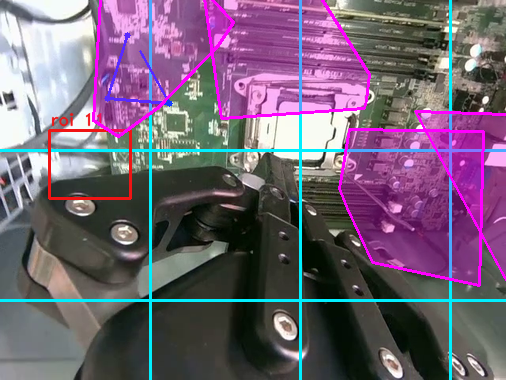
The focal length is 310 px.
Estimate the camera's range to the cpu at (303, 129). It's 9.1 inches away.
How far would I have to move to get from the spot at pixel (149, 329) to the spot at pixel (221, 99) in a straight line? Estimated: 7.5 inches.
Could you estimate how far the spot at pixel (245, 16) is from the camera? Close to 7.8 inches.
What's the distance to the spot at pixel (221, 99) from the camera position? 8.9 inches or so.
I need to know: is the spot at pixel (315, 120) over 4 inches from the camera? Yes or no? yes
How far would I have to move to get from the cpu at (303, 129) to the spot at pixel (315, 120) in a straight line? That's roughly 0.4 inches.
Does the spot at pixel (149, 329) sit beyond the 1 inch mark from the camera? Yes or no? yes
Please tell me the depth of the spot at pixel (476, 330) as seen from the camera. Close to 7.9 inches.
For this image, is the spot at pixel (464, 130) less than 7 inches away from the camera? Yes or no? no
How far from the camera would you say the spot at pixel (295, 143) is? It's 9.3 inches away.
